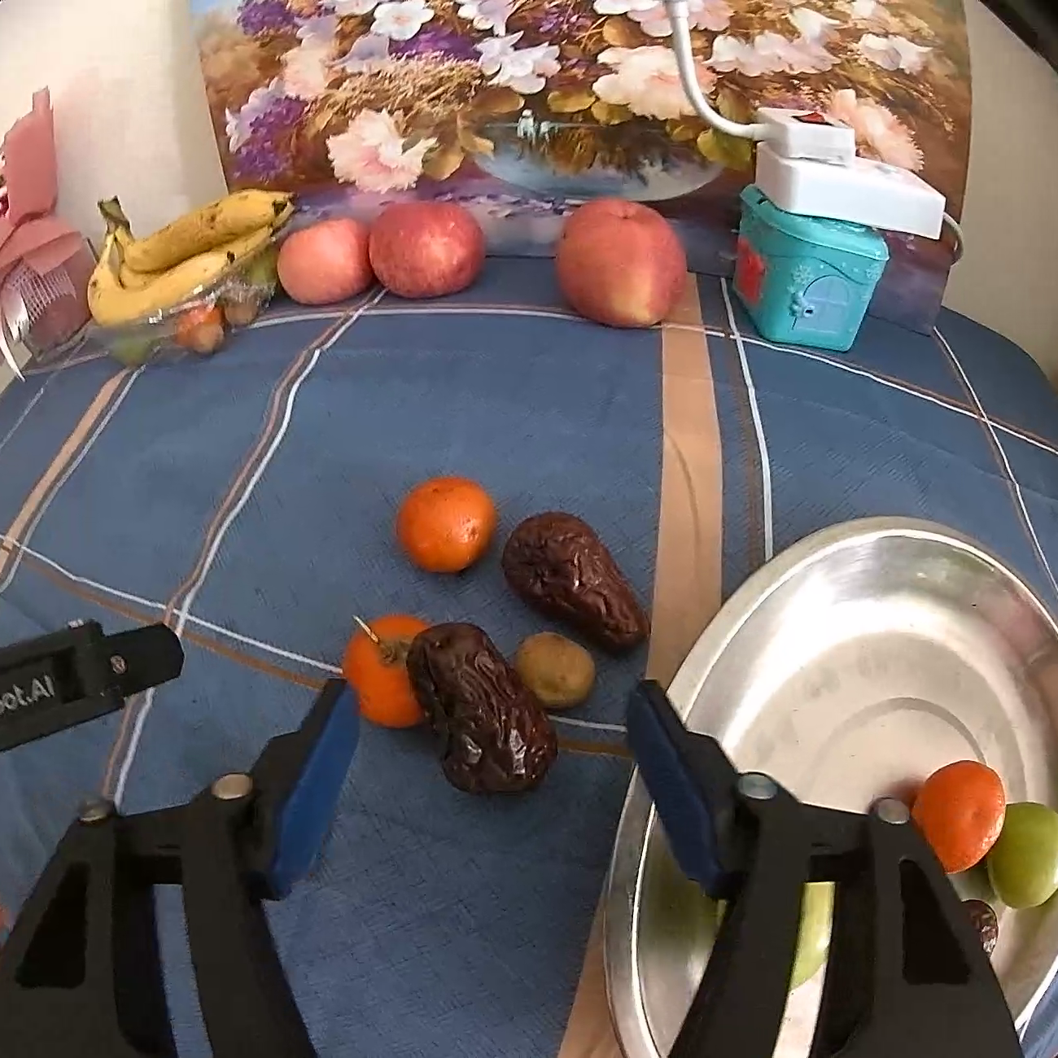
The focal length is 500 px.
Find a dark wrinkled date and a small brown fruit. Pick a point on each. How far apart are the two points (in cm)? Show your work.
Dark wrinkled date: at (482, 719), depth ≈ 12.1 cm
Small brown fruit: at (554, 668), depth ≈ 14.7 cm
Difference in the image plane ≈ 2.3 cm
Depth difference = 14.7 - 12.1 = 2.6 cm
Straight-line distance = √(difference in the image plane² + depth difference²) = √(2.3² + 2.6²) = 3.5 cm
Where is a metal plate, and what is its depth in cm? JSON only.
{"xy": [856, 642], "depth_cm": 14.7}
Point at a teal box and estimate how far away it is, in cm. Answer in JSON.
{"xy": [803, 276], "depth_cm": 19.7}
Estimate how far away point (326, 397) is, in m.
0.249
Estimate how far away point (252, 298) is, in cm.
30.2
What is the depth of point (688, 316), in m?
0.256
